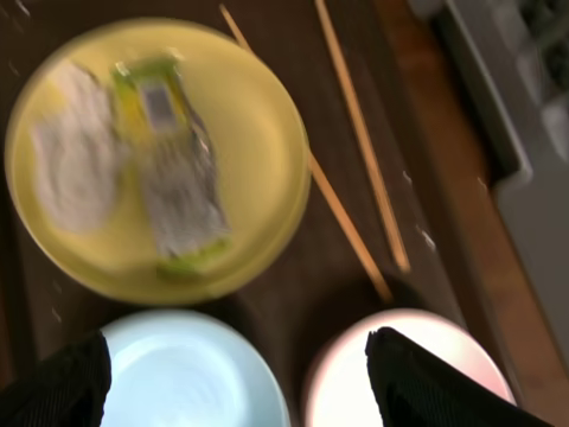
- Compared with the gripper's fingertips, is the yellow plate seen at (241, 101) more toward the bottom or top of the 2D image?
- Top.
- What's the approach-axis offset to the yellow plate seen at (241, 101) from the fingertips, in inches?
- 8.2in.
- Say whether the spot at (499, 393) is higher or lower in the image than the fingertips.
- Lower.
